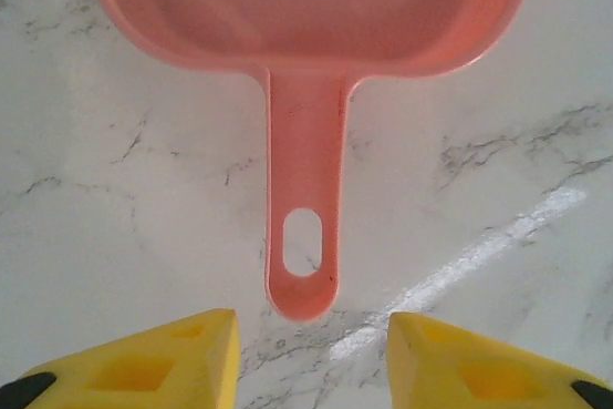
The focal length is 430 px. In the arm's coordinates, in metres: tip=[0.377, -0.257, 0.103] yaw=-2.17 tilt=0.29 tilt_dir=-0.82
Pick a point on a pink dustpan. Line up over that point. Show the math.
Pink dustpan: pixel (313, 14)
Spot straight below the gripper: (302, 220)
Gap right in the picture ~ 0.003 m
Gap up in the picture ~ 0.081 m
Picture right, in the arm's axes = (cos(yaw), sin(yaw)) = (cos(-2.17), sin(-2.17)) = (-0.564, -0.826)
Picture up, in the arm's axes = (-sin(yaw), cos(yaw)) = (0.826, -0.564)
Move = gap right * picture right + gap up * picture up = 0.003 * (-0.564, -0.826) + 0.081 * (0.826, -0.564) = (0.065, -0.048) m
Goal = tip + move = (0.377, -0.257) + (0.065, -0.048) = (0.442, -0.305) m
Length of the move = sqrt(0.065**2 + (-0.048)**2) = 0.081 m
Lined up before moving (within 0.02 m)? 0.081 >= 0.02, so no
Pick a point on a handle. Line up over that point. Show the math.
Handle: pixel (305, 101)
Spot straight below the gripper: (302, 220)
Gap right in the picture ~ -0.001 m
Gap up in the picture ~ 0.049 m
Picture right, in the arm's axes = (cos(yaw), sin(yaw)) = (cos(-2.17), sin(-2.17)) = (-0.564, -0.826)
Picture up, in the arm's axes = (-sin(yaw), cos(yaw)) = (0.826, -0.564)
Move = gap right * picture right + gap up * picture up = -0.001 * (-0.564, -0.826) + 0.049 * (0.826, -0.564) = (0.041, -0.027) m
Goal = tip + move = (0.377, -0.257) + (0.041, -0.027) = (0.418, -0.284) m
Length of the move = sqrt(0.041**2 + (-0.027)**2) = 0.049 m
Lined up before moving (within 0.02 m)? 0.049 >= 0.02, so no
